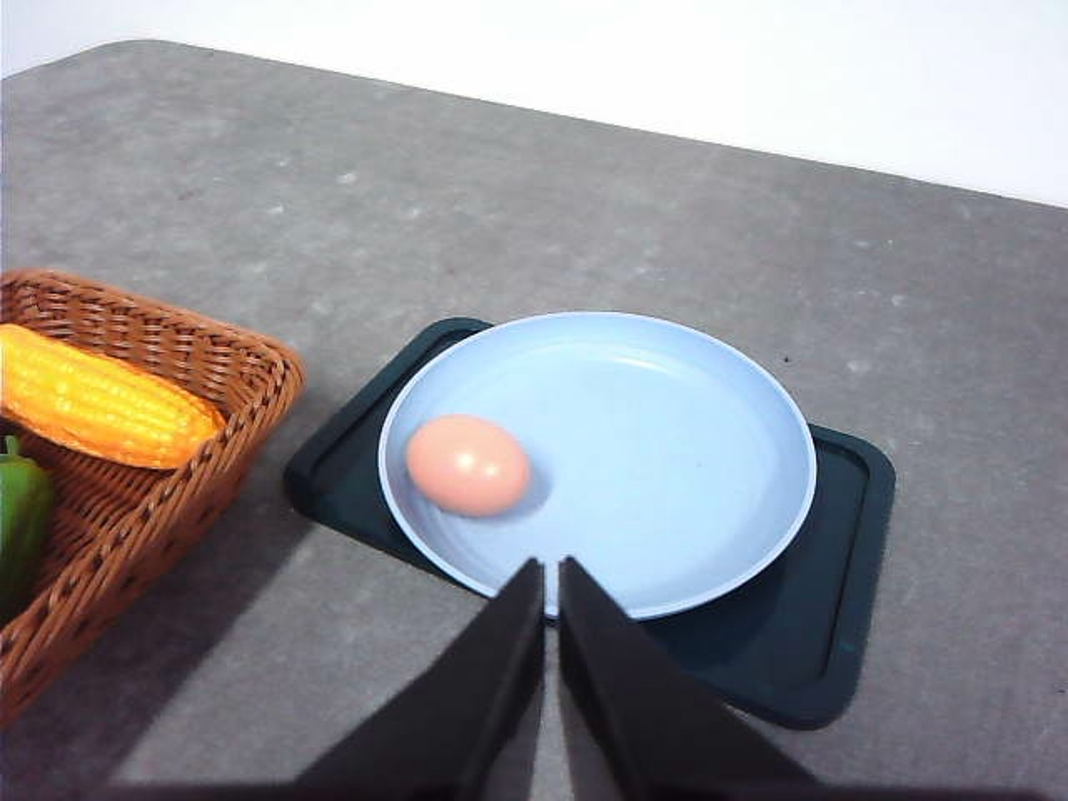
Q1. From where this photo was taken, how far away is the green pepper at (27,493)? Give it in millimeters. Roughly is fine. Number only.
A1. 303

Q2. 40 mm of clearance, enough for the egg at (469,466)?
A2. No

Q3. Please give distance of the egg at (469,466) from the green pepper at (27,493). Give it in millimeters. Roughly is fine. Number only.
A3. 176

